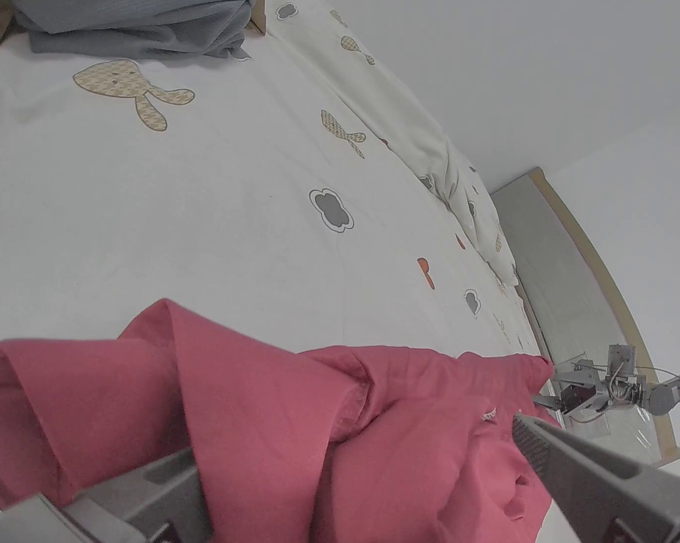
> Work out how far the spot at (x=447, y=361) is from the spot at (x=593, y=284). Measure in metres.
1.074 meters
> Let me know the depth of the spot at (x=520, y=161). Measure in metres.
1.075 meters
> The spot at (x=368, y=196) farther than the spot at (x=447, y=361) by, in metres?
0.095 meters
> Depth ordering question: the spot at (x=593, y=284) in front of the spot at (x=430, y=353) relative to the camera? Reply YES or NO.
NO
